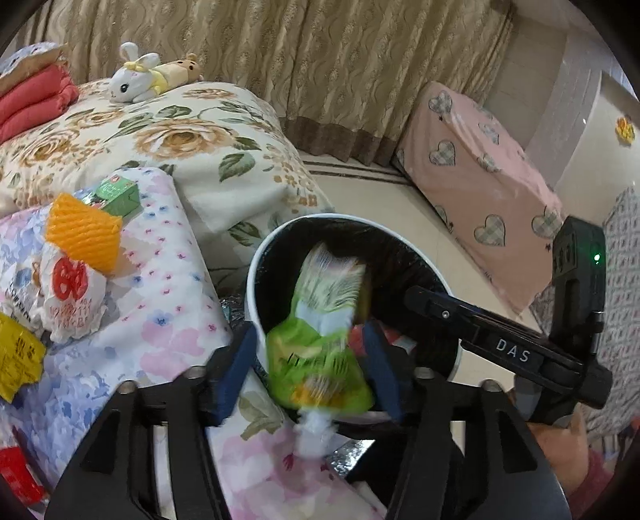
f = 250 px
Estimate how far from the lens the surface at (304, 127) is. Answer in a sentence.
The estimated depth of the surface at (304, 127) from the camera is 144.3 centimeters.
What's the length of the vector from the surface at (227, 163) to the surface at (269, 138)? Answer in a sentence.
As the crow flies, the surface at (227, 163) to the surface at (269, 138) is 12.9 centimeters.
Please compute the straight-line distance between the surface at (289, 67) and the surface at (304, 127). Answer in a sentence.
Between the surface at (289, 67) and the surface at (304, 127), the distance is 44.6 centimeters.
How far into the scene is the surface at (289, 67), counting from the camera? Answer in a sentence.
The camera sees the surface at (289, 67) at a depth of 106.2 centimeters.
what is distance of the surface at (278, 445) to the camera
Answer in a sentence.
Relative to the camera, the surface at (278, 445) sits at a depth of 13.0 centimeters.
